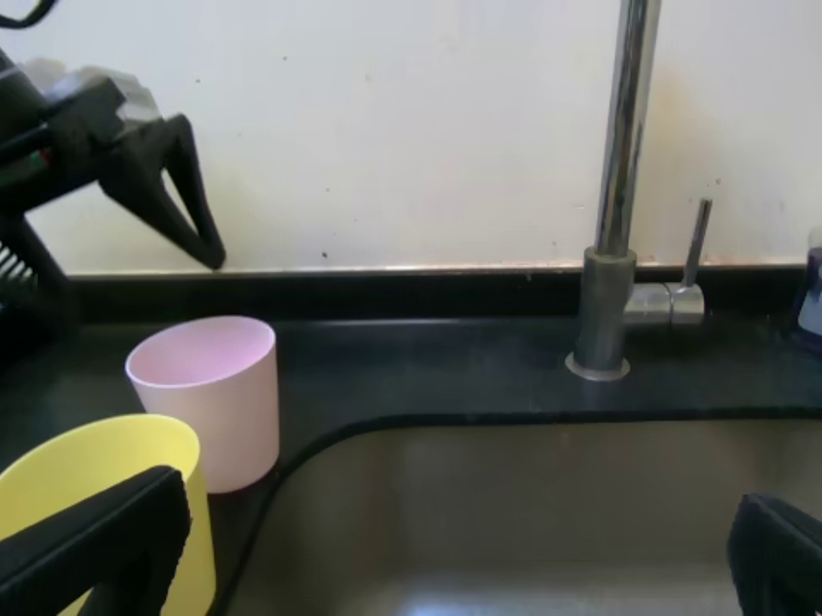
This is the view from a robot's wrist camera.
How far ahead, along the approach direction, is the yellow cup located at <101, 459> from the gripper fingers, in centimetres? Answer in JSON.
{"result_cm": 12.0}

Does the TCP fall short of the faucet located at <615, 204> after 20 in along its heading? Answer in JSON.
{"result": false}

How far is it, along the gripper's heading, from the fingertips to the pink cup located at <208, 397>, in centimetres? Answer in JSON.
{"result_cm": 16.3}

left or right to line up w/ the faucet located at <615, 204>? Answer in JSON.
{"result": "right"}

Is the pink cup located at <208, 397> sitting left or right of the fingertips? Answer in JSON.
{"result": "left"}

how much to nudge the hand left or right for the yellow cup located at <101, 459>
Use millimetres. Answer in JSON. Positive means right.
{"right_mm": -166}

